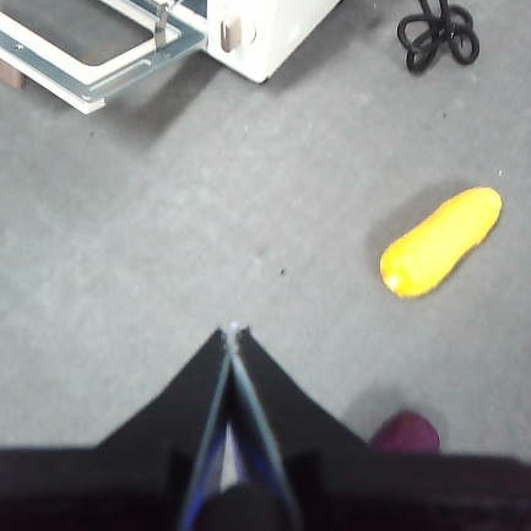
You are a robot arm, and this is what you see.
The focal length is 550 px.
How wide does the yellow fruit located at (415, 264) measure, in millimetres? Return JSON.
Answer: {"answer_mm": 41}
Find the distance between the yellow fruit located at (415, 264) and the camera. Report lengths in millimetres. Return JSON.
Answer: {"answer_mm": 424}
